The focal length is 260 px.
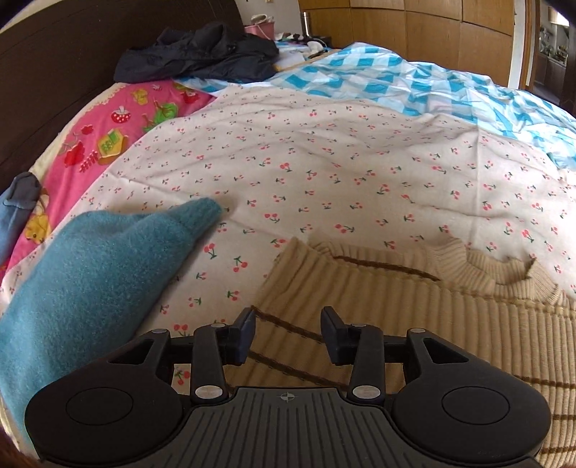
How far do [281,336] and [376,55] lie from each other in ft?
3.300

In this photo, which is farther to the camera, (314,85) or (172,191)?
(314,85)

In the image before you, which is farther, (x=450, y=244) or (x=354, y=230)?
(x=354, y=230)

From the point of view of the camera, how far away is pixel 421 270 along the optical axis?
202 mm

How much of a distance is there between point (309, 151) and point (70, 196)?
1.453 feet

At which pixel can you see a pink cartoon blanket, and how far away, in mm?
[107,143], 425 mm

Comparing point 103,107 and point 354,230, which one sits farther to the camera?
point 103,107

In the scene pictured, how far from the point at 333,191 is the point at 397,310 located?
162 millimetres

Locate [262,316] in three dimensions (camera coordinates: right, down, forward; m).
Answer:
(-0.019, 0.049, 0.187)

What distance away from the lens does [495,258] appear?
0.682 feet

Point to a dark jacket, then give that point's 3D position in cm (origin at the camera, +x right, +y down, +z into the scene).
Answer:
[202,54], at (-22.9, -51.6, 55.1)

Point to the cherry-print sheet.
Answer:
(324,162)

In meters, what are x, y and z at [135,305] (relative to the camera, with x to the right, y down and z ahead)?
(-0.131, 0.049, 0.201)

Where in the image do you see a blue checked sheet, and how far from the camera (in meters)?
(396, 79), 0.578 meters

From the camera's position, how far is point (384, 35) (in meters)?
1.453

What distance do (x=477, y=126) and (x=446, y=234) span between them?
302 mm

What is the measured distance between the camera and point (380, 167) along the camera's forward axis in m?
0.321

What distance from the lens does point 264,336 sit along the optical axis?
0.579 ft

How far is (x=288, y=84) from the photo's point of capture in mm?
598

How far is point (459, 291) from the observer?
0.187 meters

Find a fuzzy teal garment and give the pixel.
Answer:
[90, 270]

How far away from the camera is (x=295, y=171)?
0.333 metres
